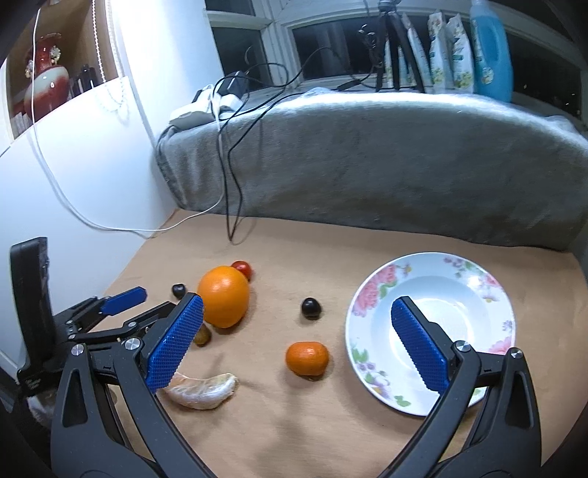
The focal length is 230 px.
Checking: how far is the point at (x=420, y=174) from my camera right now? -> The depth is 0.243 m.
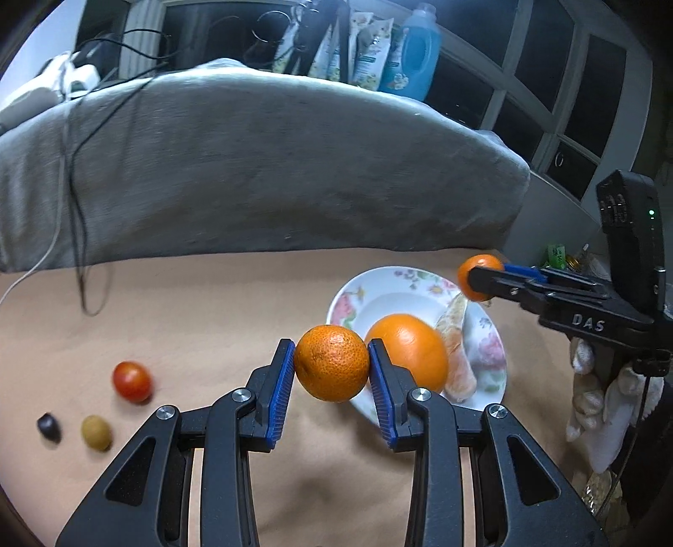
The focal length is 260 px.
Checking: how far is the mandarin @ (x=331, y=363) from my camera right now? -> The depth is 0.099 m.
